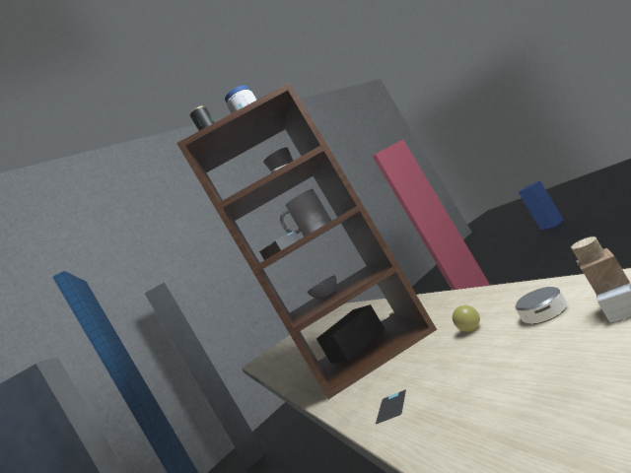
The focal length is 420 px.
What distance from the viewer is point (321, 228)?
101.7 cm

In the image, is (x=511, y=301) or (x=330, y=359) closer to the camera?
(x=511, y=301)

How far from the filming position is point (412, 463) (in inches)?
23.22

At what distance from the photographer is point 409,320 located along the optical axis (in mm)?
1164

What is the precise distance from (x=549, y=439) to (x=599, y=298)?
266 millimetres

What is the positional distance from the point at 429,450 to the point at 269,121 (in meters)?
0.90

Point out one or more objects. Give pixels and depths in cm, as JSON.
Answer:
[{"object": "bowl", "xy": [323, 289], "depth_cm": 115.8}, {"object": "box", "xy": [279, 244], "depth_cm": 105.6}, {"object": "can", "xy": [541, 305], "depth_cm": 75.3}, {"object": "cube", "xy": [604, 273], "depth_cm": 64.5}]

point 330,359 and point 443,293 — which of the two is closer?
point 330,359

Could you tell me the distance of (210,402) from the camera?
2624 mm

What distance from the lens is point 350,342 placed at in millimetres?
1150

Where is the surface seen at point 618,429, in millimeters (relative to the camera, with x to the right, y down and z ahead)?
(324, 206, 449)

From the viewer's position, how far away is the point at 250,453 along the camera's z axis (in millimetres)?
2639

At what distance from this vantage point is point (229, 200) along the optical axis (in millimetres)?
1000

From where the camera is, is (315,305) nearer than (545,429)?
No

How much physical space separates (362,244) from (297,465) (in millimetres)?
1666

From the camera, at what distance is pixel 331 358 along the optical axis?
118.3 cm

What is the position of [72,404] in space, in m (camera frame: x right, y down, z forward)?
(-1.277, 0.884, 2.208)

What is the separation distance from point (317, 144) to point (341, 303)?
1.300 ft
